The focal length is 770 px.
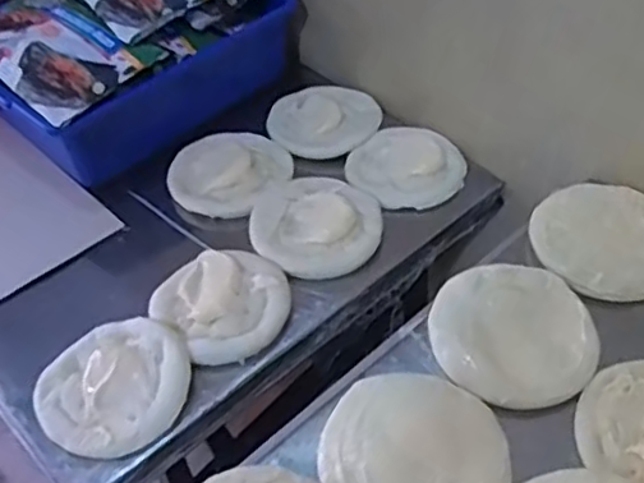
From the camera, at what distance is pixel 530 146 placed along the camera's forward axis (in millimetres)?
914

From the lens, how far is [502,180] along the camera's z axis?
0.962m

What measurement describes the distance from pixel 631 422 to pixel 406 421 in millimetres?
184

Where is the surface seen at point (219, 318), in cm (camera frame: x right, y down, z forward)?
(-10.5, 8.0, 80.8)

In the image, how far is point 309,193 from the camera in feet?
3.070

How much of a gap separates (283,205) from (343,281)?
129mm

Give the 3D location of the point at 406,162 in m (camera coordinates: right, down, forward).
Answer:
(0.109, -0.099, 0.973)

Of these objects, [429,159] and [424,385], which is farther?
[429,159]

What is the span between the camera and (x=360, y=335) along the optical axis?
866mm

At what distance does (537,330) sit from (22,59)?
2.215 ft

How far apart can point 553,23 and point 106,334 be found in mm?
579

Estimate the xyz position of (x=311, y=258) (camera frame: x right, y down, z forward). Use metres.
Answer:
(-0.011, 0.019, 0.849)

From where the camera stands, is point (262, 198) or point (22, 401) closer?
point (22, 401)

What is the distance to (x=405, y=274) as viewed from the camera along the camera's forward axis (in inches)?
34.95

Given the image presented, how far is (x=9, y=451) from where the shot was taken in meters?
1.546

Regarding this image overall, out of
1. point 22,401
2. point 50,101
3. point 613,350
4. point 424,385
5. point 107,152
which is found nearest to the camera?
point 424,385

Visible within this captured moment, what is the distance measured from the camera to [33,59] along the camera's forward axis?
938 millimetres

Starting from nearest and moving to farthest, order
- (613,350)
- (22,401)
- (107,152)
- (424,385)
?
(424,385) < (613,350) < (22,401) < (107,152)

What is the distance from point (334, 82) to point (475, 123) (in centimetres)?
24.8

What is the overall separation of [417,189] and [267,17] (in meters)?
0.319

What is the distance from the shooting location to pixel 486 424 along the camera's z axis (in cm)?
62.1

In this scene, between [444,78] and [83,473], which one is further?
[444,78]

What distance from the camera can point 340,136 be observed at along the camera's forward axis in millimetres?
1018
